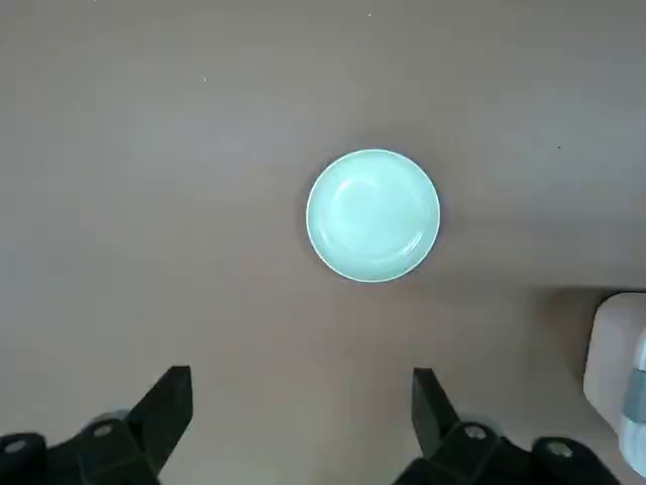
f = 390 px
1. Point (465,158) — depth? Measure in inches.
Its depth is about 23.2 in.
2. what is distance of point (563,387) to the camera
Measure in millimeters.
Approximately 638 mm.
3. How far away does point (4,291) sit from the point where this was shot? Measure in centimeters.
Approximately 68.4 cm.
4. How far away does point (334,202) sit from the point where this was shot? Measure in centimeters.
Roughly 60.6 cm from the viewpoint.
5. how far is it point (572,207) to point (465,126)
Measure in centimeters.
Looks like 20.5 cm.
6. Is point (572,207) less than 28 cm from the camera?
No.
